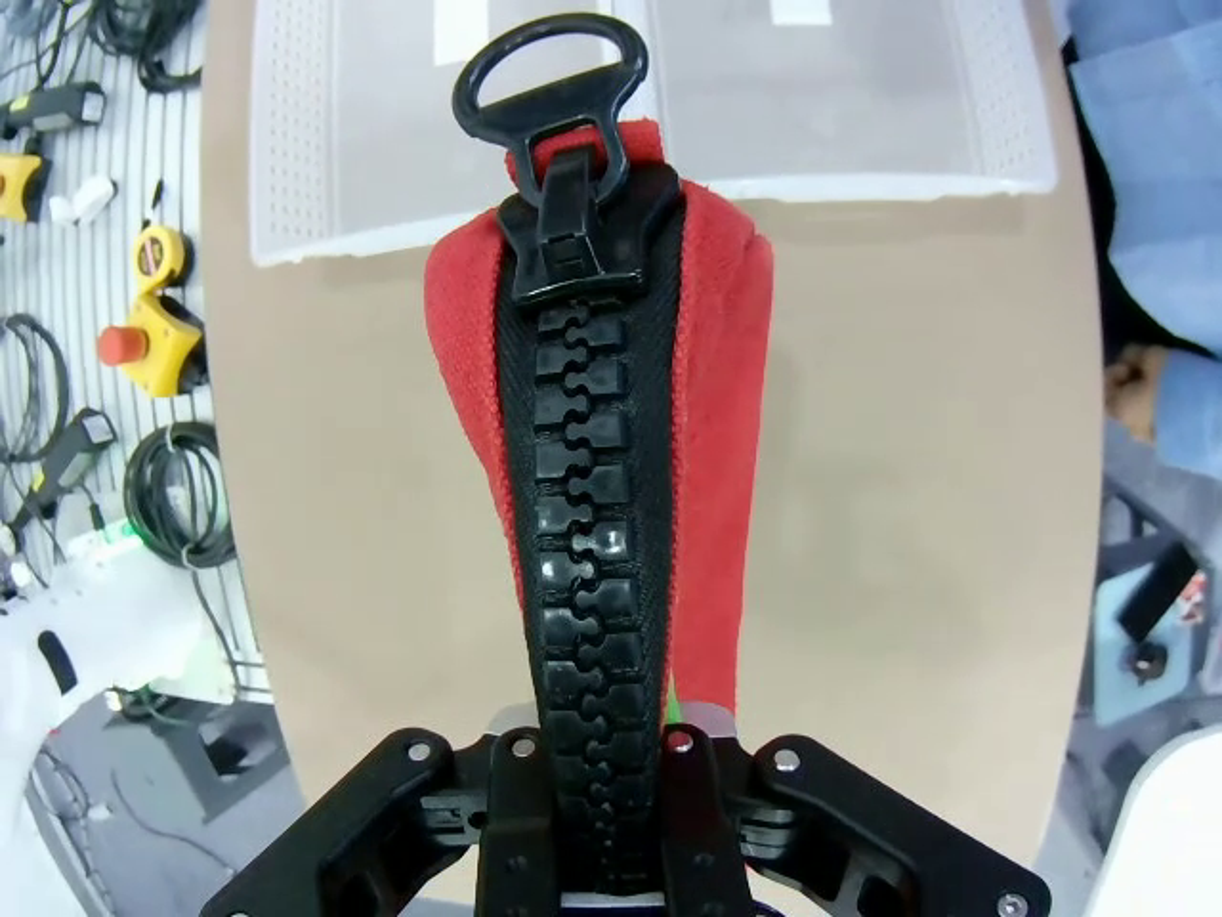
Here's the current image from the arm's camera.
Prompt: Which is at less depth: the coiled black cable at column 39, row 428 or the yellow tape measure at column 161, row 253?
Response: The yellow tape measure

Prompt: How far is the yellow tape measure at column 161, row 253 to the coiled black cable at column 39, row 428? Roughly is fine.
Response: 0.33 m

